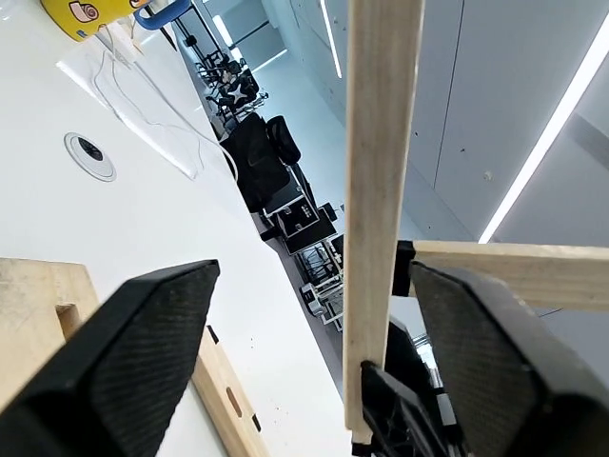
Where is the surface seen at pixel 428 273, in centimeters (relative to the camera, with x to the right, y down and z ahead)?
(3.4, 0.7, 8.3)

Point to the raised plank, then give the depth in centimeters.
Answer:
[381,190], 10.5 centimeters

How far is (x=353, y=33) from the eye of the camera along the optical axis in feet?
0.262

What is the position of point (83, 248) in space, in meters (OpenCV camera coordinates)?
(-0.192, -0.001, 0.244)

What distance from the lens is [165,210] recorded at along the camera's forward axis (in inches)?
16.07

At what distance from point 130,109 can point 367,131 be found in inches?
21.28

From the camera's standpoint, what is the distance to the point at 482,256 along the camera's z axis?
138 mm

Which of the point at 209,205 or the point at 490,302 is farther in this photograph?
the point at 209,205

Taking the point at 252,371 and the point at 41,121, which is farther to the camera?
the point at 252,371

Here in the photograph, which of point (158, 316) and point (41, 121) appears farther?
point (41, 121)

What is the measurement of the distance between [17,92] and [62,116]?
4.5cm

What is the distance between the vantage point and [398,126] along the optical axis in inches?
3.74

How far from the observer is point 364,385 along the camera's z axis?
0.135 meters

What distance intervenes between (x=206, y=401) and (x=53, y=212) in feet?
0.694

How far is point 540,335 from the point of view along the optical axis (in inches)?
2.03

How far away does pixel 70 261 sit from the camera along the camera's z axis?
227mm

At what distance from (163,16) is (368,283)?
2.031ft

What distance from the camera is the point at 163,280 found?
6.7 cm
